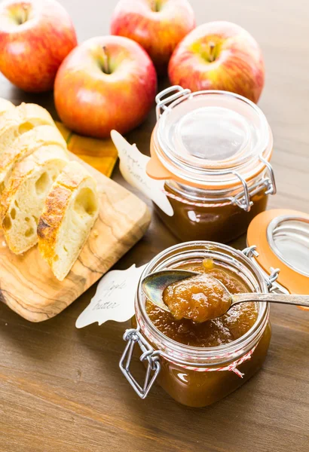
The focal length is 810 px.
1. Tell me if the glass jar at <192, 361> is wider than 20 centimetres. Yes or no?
No
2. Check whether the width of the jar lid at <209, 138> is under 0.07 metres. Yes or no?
No
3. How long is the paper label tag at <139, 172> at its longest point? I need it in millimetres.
84 millimetres
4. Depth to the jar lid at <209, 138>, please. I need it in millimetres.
620 millimetres
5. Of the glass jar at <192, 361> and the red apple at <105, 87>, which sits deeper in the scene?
The red apple
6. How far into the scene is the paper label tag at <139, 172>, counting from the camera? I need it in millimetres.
657 millimetres
